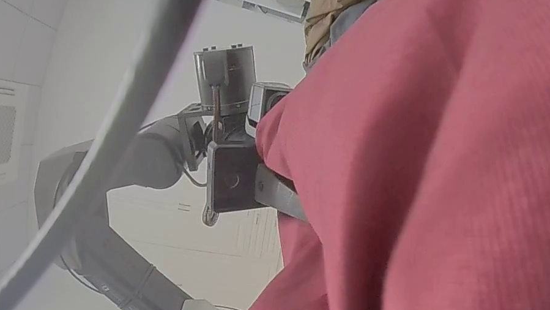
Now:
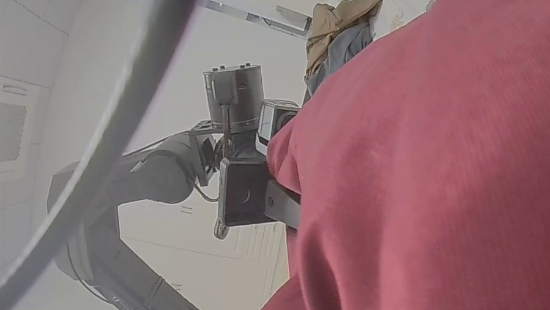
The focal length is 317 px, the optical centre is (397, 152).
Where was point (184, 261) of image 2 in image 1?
[184, 261]
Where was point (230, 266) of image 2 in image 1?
[231, 264]
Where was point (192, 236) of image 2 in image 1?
[191, 234]
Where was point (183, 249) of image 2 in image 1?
[182, 248]
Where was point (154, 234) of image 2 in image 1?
[152, 234]
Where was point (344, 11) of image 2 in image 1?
out of view
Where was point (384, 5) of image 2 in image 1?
out of view
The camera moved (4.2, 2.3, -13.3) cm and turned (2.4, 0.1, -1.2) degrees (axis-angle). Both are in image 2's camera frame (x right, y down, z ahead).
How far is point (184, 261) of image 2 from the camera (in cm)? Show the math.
Match in image 1: (184, 261)
Lens distortion: too large to triangulate
Depth ≈ 258.4 cm
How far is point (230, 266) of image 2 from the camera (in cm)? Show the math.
Match in image 1: (231, 264)
Lens distortion: too large to triangulate
Depth ≈ 284.4 cm
